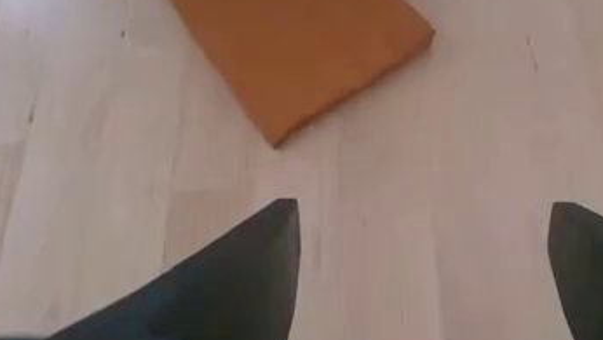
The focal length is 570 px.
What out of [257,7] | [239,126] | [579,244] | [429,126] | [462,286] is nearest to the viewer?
[579,244]

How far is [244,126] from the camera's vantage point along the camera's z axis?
327mm

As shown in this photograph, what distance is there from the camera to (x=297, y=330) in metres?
0.274

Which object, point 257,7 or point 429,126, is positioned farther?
point 257,7

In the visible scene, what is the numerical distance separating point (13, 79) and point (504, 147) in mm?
305

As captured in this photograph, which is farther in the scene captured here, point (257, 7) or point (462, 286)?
point (257, 7)

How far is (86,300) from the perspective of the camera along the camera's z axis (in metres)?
0.306

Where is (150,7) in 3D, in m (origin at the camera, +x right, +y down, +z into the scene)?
(-0.097, -0.106, 0.381)

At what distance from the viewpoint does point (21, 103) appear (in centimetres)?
37.0

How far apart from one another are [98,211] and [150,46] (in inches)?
4.32

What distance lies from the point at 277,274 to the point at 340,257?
0.192 m

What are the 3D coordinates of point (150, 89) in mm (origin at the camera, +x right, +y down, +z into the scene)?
(-89, -49, 353)

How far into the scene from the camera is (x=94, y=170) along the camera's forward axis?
1.108ft

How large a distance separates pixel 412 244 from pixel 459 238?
2.3 centimetres

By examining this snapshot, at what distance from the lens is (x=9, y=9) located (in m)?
0.408

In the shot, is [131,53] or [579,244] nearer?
[579,244]

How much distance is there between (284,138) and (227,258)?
0.783ft

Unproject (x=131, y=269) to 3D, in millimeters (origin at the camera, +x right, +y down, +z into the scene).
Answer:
(-86, 51, 307)

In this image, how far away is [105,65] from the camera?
36.9 cm

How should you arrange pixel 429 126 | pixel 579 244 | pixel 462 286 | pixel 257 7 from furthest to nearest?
pixel 257 7 > pixel 429 126 > pixel 462 286 > pixel 579 244

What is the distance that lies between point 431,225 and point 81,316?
0.182 meters

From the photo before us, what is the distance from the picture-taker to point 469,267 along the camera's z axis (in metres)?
0.267

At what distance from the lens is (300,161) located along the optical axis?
311 mm
